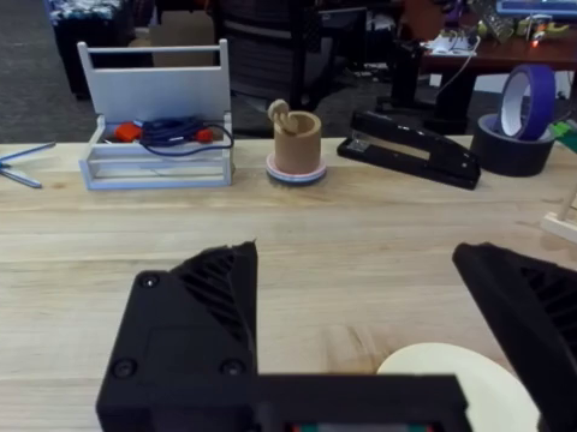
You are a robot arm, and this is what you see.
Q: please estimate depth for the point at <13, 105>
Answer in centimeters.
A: 296.0 centimeters
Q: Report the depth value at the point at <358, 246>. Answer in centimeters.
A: 46.4 centimeters
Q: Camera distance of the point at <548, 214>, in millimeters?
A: 500 millimeters
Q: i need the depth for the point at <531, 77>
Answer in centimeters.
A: 53.7 centimeters
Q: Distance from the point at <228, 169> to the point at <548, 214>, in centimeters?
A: 36.4 centimeters
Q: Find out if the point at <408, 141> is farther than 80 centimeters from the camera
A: nope
